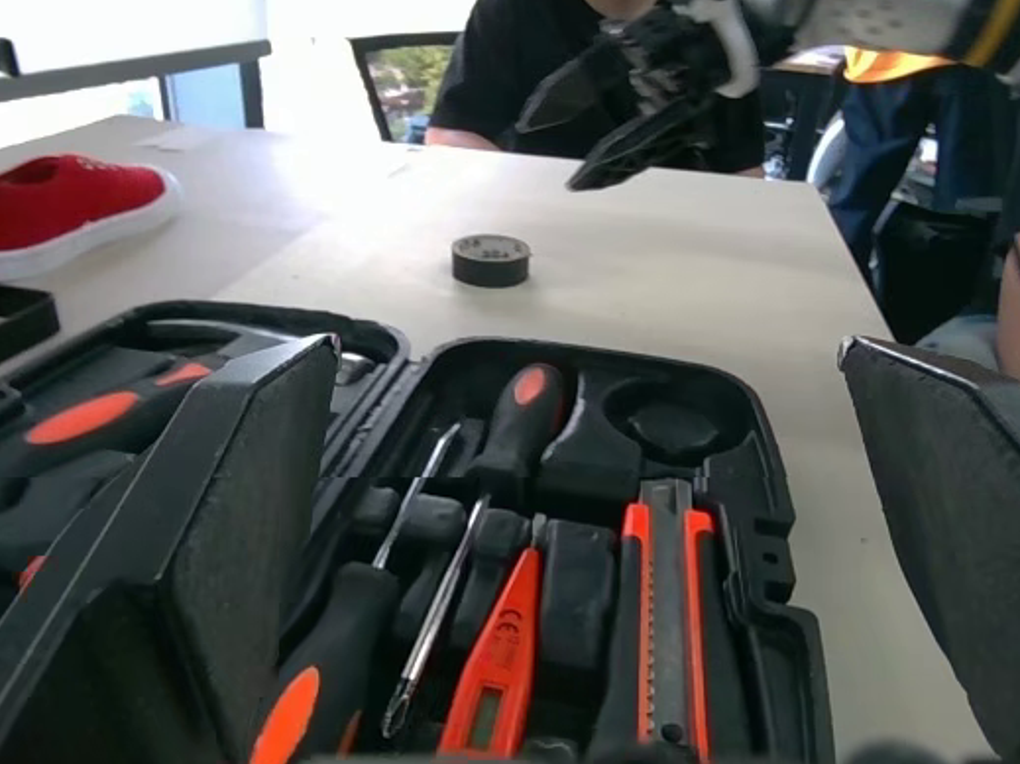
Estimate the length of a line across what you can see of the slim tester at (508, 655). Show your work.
Actual size ~ 1.6 cm
Edges: (474, 645), (535, 663)
Size in the image = sqrt((535 - 474)**2 + (663 - 645)**2) = 64 px
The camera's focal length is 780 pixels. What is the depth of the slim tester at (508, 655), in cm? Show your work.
Distance = focal length * actual size / size in the image = 780 * 1.6 / 64 = 19.5 cm
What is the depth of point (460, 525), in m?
0.241
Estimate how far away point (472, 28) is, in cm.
97.5
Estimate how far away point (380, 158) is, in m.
0.788
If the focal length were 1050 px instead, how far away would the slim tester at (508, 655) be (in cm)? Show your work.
Distance = focal length * actual size / size in the image = 1050 * 1.6 / 64 = 26.2 cm
